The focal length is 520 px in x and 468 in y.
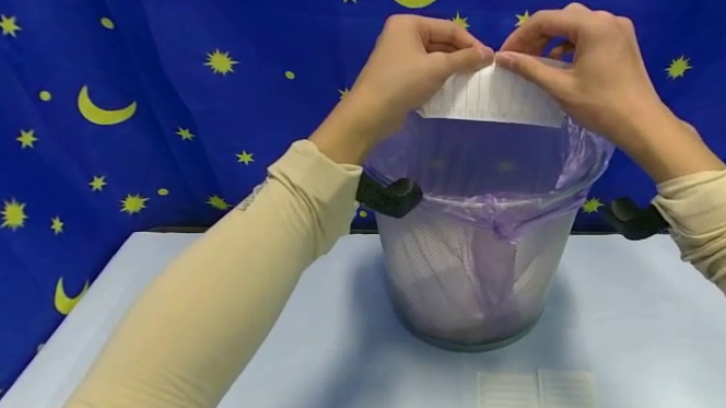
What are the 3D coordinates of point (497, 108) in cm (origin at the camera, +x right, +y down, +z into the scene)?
(11.6, -9.3, 43.9)

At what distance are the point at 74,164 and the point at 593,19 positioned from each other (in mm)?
709

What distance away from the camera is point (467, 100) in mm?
434

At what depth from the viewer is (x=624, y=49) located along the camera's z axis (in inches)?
13.45

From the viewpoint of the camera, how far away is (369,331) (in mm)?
676

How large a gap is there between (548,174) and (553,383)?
286mm

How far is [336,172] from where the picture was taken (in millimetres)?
367

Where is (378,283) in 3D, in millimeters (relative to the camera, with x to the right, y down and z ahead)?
(23, 127, 748)

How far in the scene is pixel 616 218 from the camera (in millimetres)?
376

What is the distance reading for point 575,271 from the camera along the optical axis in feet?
2.48

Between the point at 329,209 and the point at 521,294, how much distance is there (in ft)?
1.06

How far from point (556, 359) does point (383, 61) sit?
45.4cm

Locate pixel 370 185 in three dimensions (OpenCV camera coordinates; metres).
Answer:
(0.007, -0.016, 0.395)

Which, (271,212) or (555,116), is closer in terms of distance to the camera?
(271,212)

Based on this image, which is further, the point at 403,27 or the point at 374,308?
the point at 374,308

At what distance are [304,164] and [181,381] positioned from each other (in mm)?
165

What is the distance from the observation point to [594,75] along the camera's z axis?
0.35 metres

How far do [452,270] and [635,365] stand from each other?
0.28m

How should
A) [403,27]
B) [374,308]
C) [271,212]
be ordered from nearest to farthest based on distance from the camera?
1. [271,212]
2. [403,27]
3. [374,308]

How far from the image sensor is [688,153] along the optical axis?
317 millimetres

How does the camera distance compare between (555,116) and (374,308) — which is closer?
(555,116)

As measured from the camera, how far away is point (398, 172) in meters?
0.62

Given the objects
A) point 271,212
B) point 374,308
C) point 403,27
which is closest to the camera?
point 271,212
